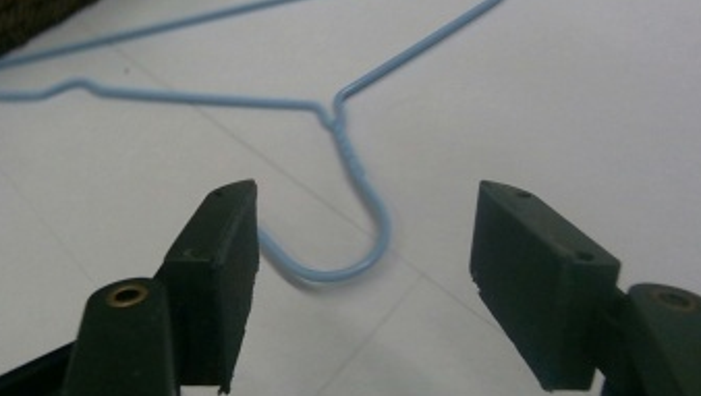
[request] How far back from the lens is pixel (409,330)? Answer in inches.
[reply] Approximately 6.6in.
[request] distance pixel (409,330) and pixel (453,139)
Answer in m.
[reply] Looks like 0.095m.
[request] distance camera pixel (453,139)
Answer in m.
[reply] Pixel (453,139) sits about 0.217m away.
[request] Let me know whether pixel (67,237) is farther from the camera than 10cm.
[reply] yes
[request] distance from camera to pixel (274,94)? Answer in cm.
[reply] Estimated at 23.9cm.
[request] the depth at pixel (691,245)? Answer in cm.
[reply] Somewhere near 18.2cm.
